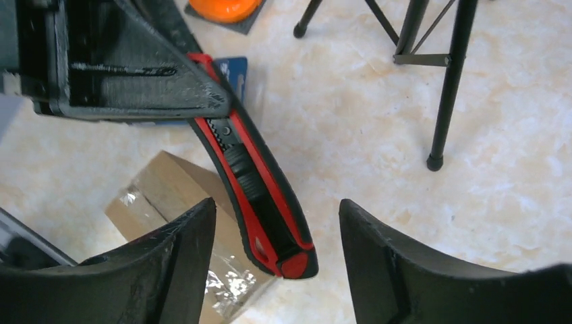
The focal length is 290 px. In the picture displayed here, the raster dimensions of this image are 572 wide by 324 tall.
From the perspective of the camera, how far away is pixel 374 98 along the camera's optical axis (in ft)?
1.340

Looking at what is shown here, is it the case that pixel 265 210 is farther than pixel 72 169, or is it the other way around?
pixel 72 169

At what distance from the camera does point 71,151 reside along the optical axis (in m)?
0.492

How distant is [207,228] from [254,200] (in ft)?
0.142

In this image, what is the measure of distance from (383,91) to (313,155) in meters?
0.133

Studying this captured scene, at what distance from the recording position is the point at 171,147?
45.5 centimetres

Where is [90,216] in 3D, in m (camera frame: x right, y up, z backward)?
(-0.312, -0.083, -0.459)

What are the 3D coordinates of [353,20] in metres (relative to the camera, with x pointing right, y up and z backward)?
(0.102, 0.217, -0.439)

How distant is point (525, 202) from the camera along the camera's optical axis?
1.136ft

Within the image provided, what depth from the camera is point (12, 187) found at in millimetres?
501

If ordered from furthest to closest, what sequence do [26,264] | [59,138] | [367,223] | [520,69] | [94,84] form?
[59,138] → [26,264] → [520,69] → [94,84] → [367,223]

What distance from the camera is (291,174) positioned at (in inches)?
16.09

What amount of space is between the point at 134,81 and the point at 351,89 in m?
0.321

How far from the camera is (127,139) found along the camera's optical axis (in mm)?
474

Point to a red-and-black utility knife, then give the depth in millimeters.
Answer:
(260, 182), 166 millimeters

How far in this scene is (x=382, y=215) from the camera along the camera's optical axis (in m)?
0.375

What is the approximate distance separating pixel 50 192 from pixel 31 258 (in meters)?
0.105

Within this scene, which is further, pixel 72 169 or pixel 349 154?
pixel 72 169
